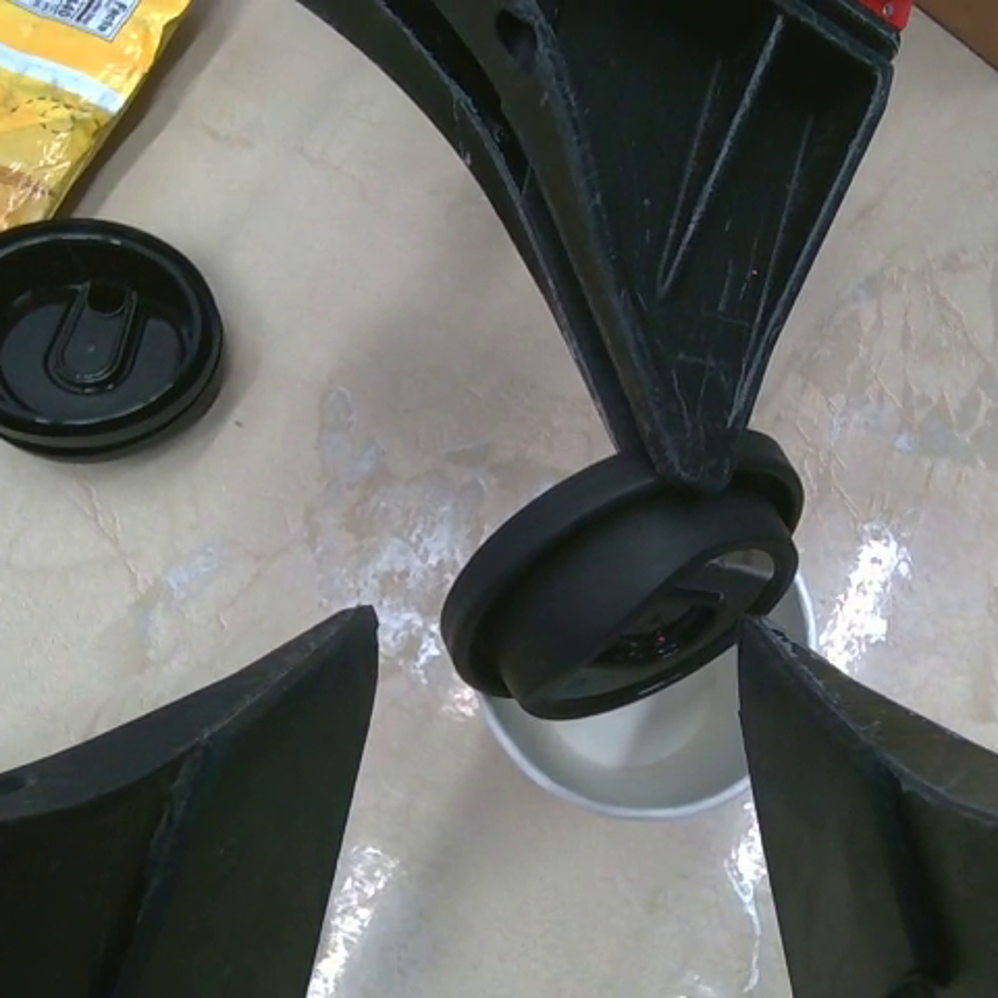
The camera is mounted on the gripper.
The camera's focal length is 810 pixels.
Q: Quick one: depth of the black lid seen at (71, 331), in inches? Reply in plain English.
A: Around 11.7 inches.
Q: sideways move needed to align with the black lid seen at (71, 331), in inches? Reply in plain English.
A: 7.3 inches to the left.
Q: i need the depth for the yellow snack packet
I need it in inches. Reply in plain English.
A: 12.7 inches from the camera.
